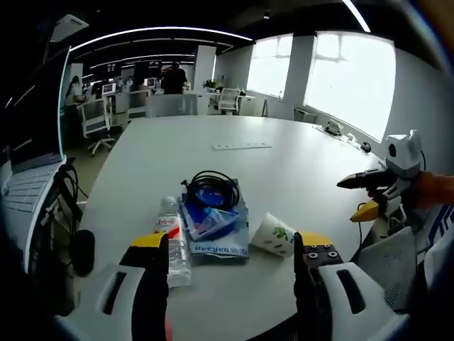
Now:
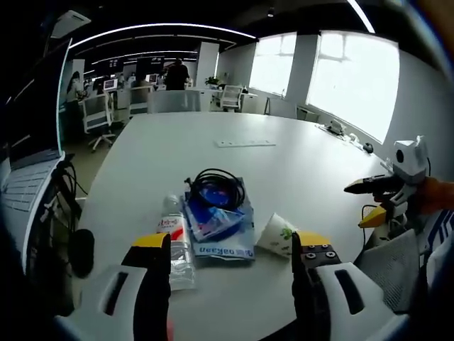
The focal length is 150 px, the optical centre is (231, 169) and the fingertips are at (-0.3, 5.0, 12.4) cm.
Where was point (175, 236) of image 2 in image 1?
[172, 234]
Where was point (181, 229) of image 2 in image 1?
[178, 228]
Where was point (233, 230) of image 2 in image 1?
[227, 229]
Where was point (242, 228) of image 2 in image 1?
[236, 227]
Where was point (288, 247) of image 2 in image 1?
[281, 245]
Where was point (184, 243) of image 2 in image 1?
[180, 241]
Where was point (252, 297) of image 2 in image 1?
[247, 294]
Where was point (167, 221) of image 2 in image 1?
[164, 220]
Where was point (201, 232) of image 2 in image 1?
[196, 231]
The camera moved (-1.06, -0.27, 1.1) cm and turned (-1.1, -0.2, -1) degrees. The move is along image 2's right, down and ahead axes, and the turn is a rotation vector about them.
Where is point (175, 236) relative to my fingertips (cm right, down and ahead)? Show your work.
Same point in image 1: (172, 234)
Lens distortion: too large to triangulate
Depth ≈ 19.1 cm
Right of the camera ≈ -8.1 cm
Down from the camera ≈ 9.6 cm
From the fingertips = (right, down, depth) - fingertips = (-8.1, 9.6, 19.1) - (-0.3, 5.0, 12.4) = (-7.8, 4.6, 6.7) cm
Between the fingers? no
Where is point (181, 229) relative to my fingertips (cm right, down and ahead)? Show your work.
Same point in image 1: (178, 228)
Lens distortion: small
Corrected for the turn = (178, 228) rotated by (1.1, 0.2, 1) degrees = (178, 224)
Shift in y = 224 - 229 = -5 px, too small to triangulate
Depth ≈ 20.6 cm
Right of the camera ≈ -7.6 cm
Down from the camera ≈ 9.1 cm
From the fingertips = (right, down, depth) - fingertips = (-7.6, 9.1, 20.6) - (-0.3, 5.0, 12.4) = (-7.3, 4.1, 8.2) cm
Between the fingers? no
